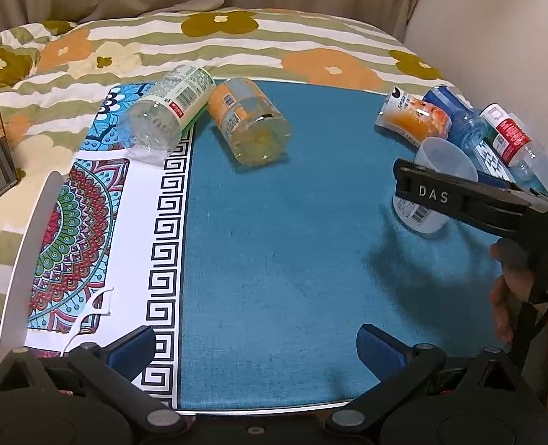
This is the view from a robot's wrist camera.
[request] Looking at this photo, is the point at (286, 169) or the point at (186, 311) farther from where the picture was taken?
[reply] The point at (286, 169).
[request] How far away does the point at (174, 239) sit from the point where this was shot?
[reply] 246mm.
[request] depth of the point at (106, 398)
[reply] 60mm.
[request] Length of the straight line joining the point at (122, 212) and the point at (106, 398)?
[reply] 222mm.
